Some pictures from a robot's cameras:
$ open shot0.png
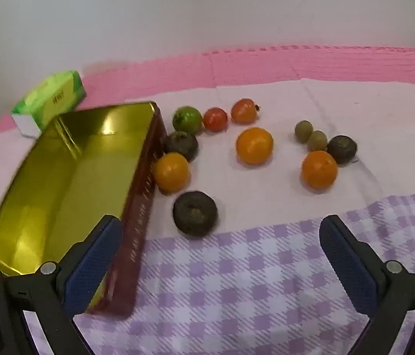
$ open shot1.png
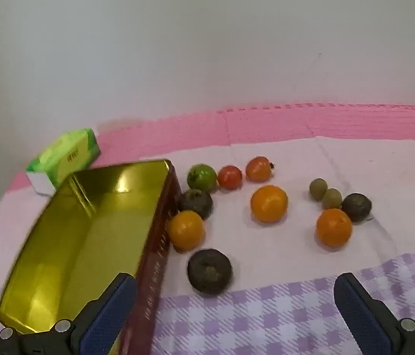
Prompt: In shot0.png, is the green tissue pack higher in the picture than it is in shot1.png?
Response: yes

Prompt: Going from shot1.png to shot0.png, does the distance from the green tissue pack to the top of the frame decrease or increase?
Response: decrease

